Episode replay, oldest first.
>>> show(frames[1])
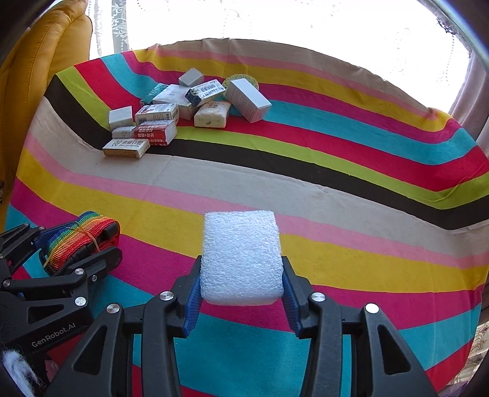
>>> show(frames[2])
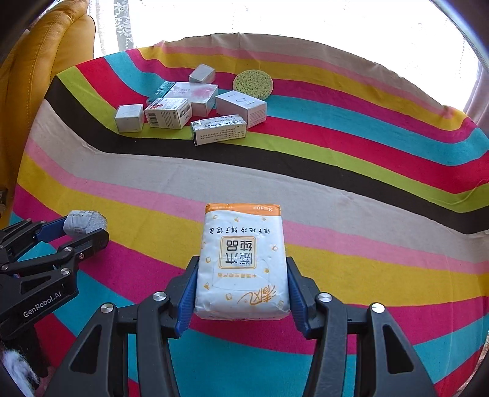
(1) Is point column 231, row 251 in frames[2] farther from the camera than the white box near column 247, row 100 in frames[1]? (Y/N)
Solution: N.
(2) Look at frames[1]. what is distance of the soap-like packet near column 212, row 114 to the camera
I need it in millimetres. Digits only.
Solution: 266
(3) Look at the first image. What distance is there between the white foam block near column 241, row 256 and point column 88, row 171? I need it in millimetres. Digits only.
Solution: 267
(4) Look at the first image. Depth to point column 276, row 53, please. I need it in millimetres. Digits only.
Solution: 300
